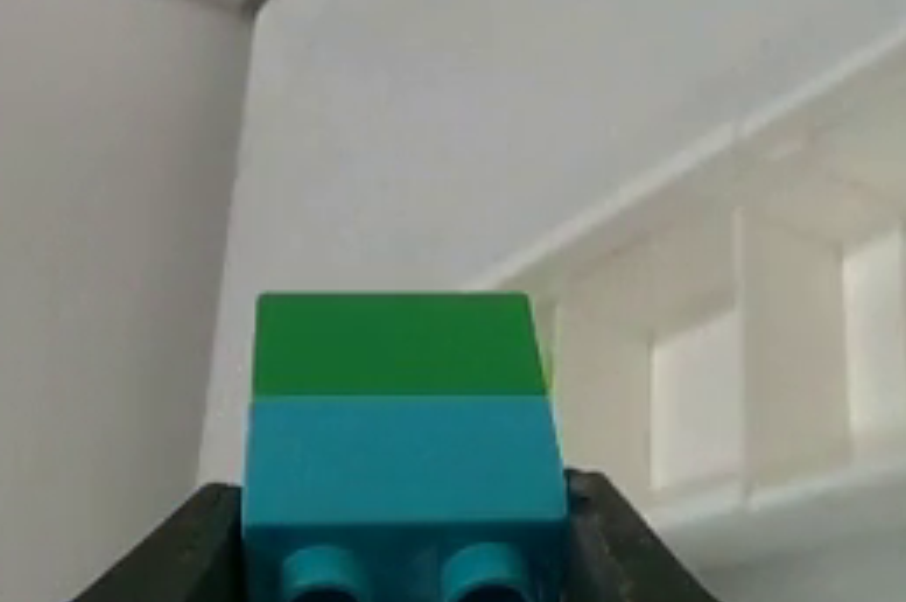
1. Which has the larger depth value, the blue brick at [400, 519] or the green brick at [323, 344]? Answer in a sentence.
Seen from the camera, of the blue brick at [400, 519] and the green brick at [323, 344] the further one is the green brick.
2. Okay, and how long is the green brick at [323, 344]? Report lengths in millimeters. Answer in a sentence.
The estimated length of the green brick at [323, 344] is 31 mm.
